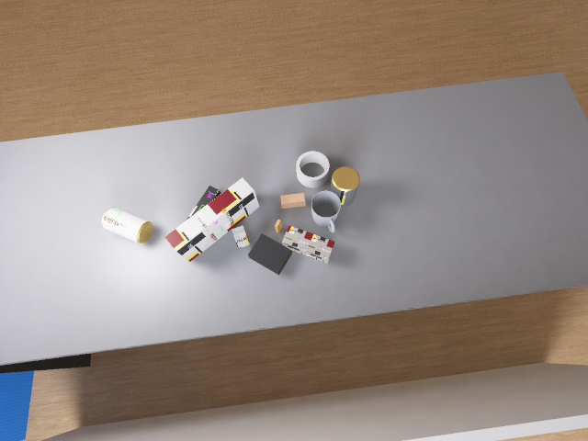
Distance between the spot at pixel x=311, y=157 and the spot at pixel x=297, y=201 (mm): 154 millimetres
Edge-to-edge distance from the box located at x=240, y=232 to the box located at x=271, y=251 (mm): 20 millimetres
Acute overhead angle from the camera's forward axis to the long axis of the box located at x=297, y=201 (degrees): 88 degrees
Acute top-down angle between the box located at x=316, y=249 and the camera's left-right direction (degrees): 21 degrees
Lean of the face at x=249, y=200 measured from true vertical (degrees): 1 degree
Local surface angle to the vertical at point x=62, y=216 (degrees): 90 degrees
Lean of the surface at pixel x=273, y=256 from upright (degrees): 90 degrees
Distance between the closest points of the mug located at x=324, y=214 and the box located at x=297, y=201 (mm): 26 millimetres
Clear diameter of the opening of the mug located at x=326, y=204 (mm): 75 millimetres
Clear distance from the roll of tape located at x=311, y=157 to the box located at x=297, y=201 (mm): 38 millimetres
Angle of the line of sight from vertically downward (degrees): 21 degrees
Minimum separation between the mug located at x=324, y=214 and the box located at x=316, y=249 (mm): 25 millimetres
